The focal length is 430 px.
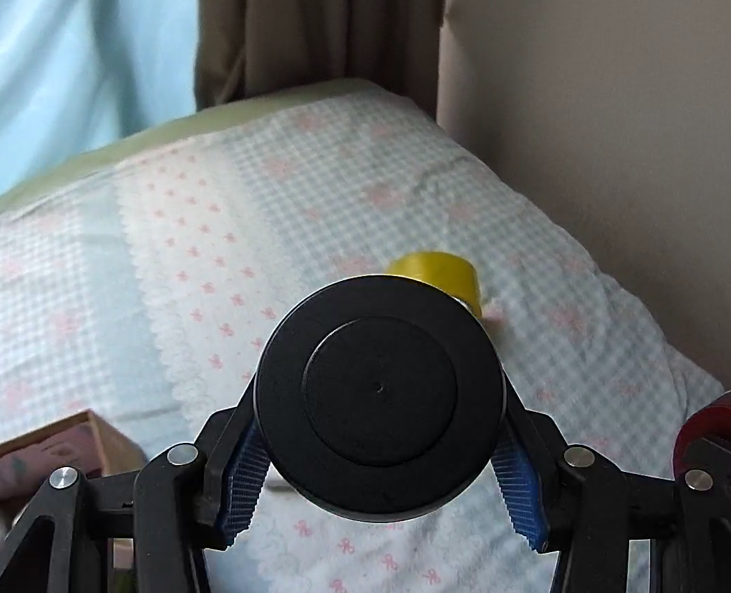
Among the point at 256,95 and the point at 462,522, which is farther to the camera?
the point at 256,95

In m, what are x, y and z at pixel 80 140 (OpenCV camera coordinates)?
(-0.634, -0.329, 0.739)

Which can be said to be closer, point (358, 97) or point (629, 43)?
point (629, 43)

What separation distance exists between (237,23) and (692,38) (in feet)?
2.259

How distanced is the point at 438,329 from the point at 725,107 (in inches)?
21.63

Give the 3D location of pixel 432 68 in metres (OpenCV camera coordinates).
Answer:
(0.133, -0.463, 0.772)

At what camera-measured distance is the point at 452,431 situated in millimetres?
75

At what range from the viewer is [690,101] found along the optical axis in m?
0.386

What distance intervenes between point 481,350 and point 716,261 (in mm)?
586

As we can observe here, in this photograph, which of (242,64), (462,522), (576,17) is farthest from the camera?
(242,64)

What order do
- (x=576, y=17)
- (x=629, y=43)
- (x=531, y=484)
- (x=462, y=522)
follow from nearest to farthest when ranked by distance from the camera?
(x=531, y=484) → (x=462, y=522) → (x=629, y=43) → (x=576, y=17)

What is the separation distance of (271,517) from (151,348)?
210mm

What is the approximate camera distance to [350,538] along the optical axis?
31.6 centimetres

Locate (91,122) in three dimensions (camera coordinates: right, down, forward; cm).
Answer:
(-60.1, -36.3, 73.1)

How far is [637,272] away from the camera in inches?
22.94

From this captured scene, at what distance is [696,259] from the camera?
1.546ft

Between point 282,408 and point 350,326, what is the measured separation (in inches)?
0.79

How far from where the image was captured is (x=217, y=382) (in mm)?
390

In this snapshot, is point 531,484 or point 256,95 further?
point 256,95

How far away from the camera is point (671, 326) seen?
1.808 ft

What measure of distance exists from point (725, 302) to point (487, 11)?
62.7 centimetres

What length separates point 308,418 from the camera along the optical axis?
0.242ft

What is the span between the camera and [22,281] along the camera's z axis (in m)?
0.434
